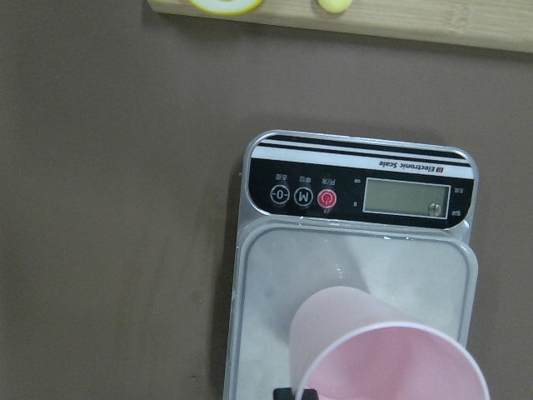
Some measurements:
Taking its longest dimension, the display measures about 5.4cm.
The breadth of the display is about 2.1cm.
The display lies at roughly 24.1cm from the camera.
